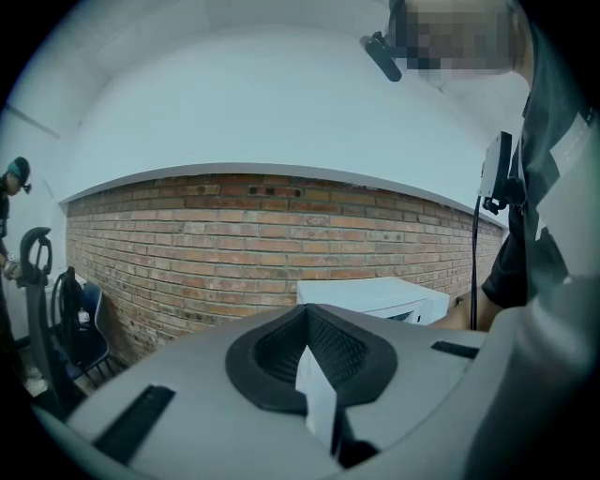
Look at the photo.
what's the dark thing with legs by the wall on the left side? a dark blue chair
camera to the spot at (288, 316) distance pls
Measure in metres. Approximately 0.091 m
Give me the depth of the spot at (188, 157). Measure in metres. Approximately 0.422 m
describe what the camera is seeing A fisheye view over a grey gripper with a black textured opening in a room with a brick and white wall, a white box-like object behind it, a person with a blurred face on the right, and another person near a chair on the left.
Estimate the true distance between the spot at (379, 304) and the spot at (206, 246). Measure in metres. Approximately 0.678 m
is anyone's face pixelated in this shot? Yes, the face of the person at the top right is pixelated.
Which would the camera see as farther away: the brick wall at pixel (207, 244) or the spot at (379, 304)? The brick wall at pixel (207, 244)
